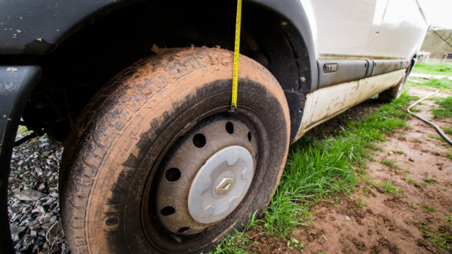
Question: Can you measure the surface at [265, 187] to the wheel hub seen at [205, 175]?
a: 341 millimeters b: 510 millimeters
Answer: a: 341 millimeters

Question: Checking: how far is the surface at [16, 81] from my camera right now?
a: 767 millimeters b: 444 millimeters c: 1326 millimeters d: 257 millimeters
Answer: b: 444 millimeters

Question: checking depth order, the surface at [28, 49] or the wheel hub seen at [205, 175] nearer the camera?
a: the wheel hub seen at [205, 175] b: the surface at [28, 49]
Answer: b: the surface at [28, 49]

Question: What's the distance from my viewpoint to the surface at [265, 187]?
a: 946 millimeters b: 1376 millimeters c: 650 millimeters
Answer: a: 946 millimeters

